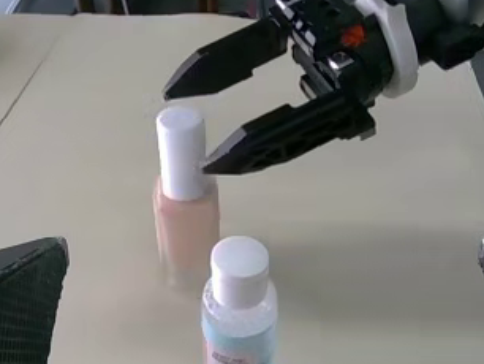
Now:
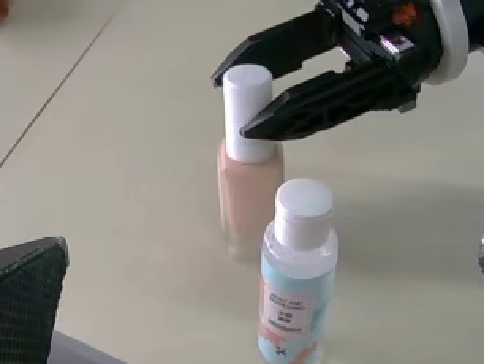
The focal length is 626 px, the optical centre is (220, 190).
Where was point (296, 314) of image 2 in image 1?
out of view
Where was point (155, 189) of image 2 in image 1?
[95, 239]
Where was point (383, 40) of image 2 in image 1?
moved
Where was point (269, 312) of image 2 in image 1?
out of view
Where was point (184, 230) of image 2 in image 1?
[126, 281]
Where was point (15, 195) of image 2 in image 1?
out of view
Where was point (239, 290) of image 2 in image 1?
[185, 341]
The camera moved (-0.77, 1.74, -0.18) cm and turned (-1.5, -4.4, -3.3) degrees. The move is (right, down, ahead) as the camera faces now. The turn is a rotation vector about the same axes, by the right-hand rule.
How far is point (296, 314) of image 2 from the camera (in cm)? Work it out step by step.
In image 1: out of view, so can't triangulate
Depth by eye ≈ 26.7 cm
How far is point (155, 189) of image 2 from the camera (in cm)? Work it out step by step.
In image 1: (95, 239)
Lens distortion: small
With the camera's turn undone = (95, 239) rotated by (1.5, 4.4, 3.3) degrees = (142, 216)
Shift in y = 216 - 189 = 27 px
Pixels from centre = 216 - 190 = 26 px
Depth = (focal length * move down - pixels from centre * move ahead) / shift = (626 * 1.74 - 26 * (-0.18)) / 27 = (1089.24 - (-4.68)) / 27 = 1093.92 / 27 = 40.5 cm
